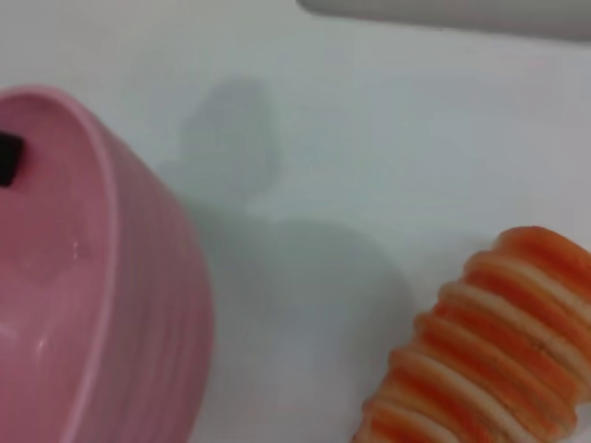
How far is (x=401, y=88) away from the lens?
0.299 metres

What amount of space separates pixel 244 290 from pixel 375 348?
7.0 cm

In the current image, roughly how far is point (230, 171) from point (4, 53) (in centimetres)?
28.1

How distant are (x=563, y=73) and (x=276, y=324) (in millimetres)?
180

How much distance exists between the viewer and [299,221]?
274 millimetres

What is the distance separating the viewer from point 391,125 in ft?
0.943

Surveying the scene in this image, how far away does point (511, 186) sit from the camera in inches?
9.71

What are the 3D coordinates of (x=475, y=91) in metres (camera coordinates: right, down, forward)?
(0.086, -0.065, 0.281)

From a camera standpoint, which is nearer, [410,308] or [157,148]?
[410,308]

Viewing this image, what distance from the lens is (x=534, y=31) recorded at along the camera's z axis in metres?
0.289

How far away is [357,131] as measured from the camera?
29.3cm

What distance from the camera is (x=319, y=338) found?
0.238m

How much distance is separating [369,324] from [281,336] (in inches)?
1.55

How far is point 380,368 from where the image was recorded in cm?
22.2

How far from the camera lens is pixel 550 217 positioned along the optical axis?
0.233m

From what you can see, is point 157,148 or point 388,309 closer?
point 388,309

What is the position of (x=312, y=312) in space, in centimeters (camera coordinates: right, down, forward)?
(0.5, 3.9, 24.5)

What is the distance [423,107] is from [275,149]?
0.081 m

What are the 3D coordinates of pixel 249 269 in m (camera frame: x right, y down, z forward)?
(-0.025, 0.022, 0.269)

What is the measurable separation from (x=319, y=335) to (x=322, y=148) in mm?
104
